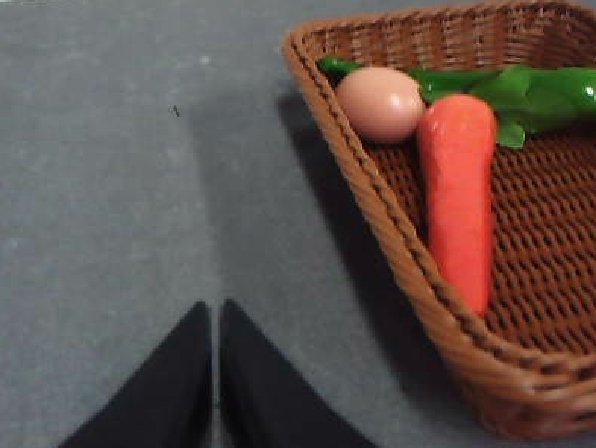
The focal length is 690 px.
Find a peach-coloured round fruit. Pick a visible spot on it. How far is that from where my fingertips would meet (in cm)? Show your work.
Where the fingertips would meet: pixel (222, 320), depth ≈ 12.3 cm
Peach-coloured round fruit: pixel (381, 105), depth ≈ 38.2 cm
Ahead = object depth − fingertip depth = 38.2 − 12.3 = 25.9 cm
Right of the fingertips ≈ 9.1 cm
Down from the fingertips ≈ -5.7 cm
Total distance = √(ahead² + right² + down²) = √(25.9² + 9.1² + (-5.7)²) = 28.0 cm
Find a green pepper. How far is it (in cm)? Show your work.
Location: (537, 91)
Opposite edges: (529, 68), (532, 133)
Size in the image = √((532 − 529)² + (133 − 68)²) = 65 px
Physical size ≈ 3.6 cm
Depth = focal length × physical size / size in the image = 690 × 3.6 / 65 = 38.2 cm
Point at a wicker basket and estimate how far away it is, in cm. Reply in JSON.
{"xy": [569, 290], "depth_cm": 29.6}
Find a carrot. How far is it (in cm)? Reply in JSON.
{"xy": [457, 192], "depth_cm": 31.2}
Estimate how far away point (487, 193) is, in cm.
31.6
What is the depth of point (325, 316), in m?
0.309
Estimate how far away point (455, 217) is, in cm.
30.1
